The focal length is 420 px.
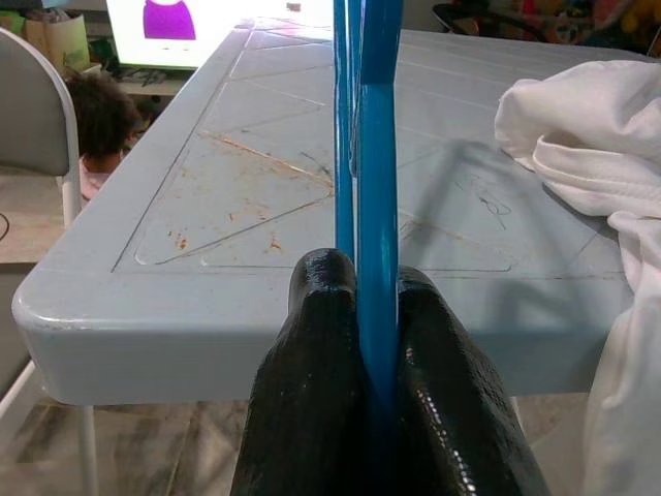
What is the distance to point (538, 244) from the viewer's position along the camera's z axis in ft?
0.690

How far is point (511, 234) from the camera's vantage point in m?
0.216

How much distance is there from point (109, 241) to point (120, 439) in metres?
0.853

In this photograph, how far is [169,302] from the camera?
16.0 cm

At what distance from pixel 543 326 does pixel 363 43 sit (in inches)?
5.38

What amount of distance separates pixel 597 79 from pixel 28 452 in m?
1.093

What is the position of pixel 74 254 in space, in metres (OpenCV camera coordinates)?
(-0.111, 0.003, 0.178)

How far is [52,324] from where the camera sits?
15.4 cm

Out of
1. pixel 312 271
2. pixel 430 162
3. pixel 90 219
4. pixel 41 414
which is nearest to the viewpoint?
pixel 312 271

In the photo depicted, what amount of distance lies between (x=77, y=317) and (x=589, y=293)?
207mm

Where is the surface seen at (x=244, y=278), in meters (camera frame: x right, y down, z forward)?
(-0.037, 0.012, 0.172)

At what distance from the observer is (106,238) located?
189 millimetres

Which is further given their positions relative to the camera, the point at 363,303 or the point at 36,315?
the point at 36,315

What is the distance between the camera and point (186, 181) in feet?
0.763

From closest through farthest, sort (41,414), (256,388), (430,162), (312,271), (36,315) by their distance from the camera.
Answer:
(256,388) < (312,271) < (36,315) < (430,162) < (41,414)

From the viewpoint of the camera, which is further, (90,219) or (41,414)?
(41,414)

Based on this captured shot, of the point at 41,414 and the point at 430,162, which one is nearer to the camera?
the point at 430,162

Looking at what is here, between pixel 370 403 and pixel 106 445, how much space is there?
3.259ft

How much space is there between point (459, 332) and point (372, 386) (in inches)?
0.68

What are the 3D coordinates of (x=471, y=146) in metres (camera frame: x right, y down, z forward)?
(0.099, -0.074, 0.304)

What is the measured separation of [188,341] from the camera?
16.0cm

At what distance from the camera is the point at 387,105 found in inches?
2.96

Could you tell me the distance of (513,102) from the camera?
27.7cm
